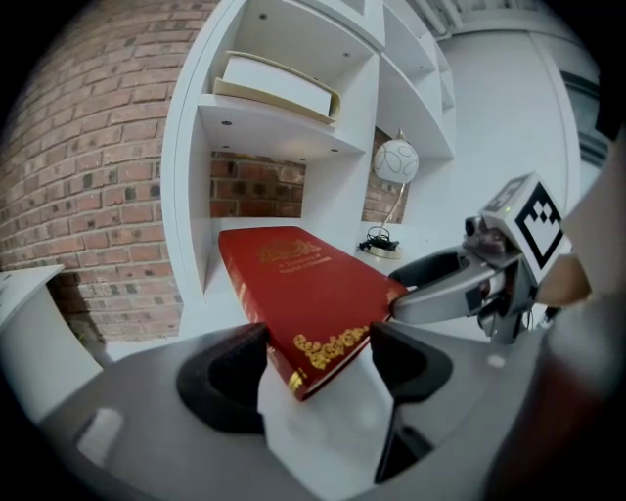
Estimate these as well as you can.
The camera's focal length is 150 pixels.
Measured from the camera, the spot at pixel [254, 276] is 0.15 meters away.
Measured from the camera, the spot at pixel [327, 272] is 0.15 meters away.
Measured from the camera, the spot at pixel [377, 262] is 0.40 meters away.
